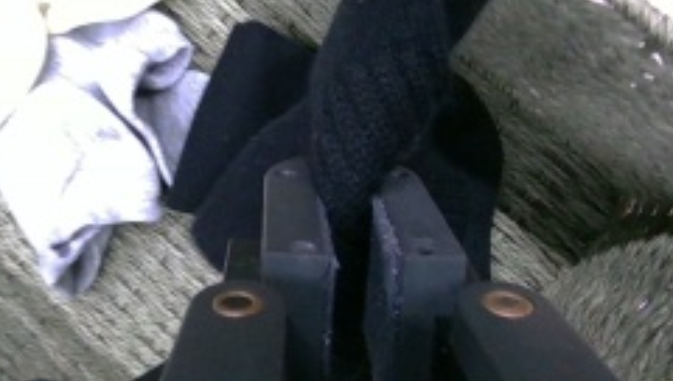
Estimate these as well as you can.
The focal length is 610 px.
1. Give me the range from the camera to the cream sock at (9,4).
25.8 centimetres.
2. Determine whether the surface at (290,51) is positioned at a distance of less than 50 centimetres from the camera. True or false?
True.
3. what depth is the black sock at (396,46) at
9.3 centimetres.
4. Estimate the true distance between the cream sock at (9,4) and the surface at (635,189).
27.6 centimetres.
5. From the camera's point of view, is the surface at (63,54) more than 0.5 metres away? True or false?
False.
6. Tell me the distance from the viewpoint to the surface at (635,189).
25.0 centimetres.
